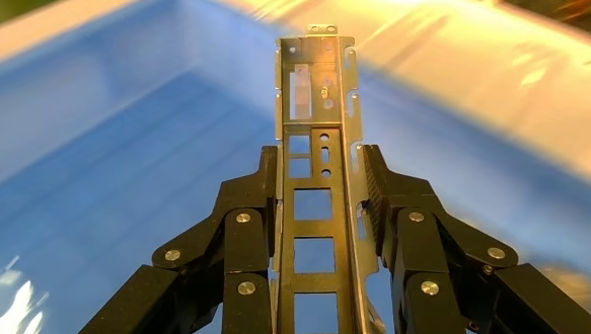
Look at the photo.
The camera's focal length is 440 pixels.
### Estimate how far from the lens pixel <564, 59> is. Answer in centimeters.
around 41.9 cm

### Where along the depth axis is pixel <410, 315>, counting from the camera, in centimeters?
around 8.8 cm

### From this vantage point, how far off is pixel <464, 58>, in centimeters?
around 42.1 cm

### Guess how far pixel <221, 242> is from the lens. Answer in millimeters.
around 120 mm

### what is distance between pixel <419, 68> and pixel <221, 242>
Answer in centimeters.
around 34.0 cm

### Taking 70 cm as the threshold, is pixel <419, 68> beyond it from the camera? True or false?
false

